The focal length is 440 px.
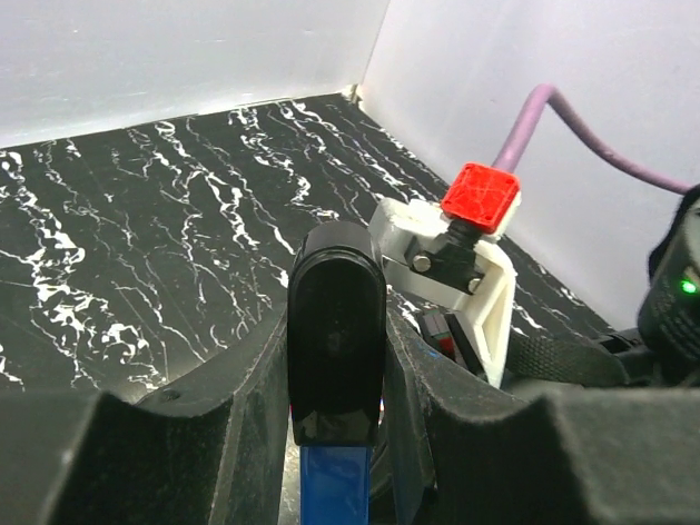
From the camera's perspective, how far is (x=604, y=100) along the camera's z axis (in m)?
0.590

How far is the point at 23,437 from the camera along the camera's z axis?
0.102 ft

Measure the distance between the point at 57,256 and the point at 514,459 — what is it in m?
0.537

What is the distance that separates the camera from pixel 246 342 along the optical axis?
0.107 meters

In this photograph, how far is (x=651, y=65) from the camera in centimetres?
54.4

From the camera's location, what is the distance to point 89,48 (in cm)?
54.7

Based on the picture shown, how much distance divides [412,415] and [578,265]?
0.692m

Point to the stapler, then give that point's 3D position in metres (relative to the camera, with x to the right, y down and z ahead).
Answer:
(336, 328), at (-0.004, 0.018, 0.118)

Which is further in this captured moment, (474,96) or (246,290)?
(474,96)

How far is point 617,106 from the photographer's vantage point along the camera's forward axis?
58.1 centimetres

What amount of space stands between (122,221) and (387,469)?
1.513 feet

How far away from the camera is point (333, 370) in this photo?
0.405ft

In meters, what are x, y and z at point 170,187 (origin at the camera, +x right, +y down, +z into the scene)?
(-0.240, -0.101, 0.578)

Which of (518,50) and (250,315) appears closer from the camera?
(250,315)

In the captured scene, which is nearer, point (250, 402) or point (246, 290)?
point (250, 402)

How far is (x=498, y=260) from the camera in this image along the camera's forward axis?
0.479 feet

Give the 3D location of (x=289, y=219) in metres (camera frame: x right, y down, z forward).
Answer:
(-0.083, -0.059, 0.604)

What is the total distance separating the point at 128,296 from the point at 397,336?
42.4 cm
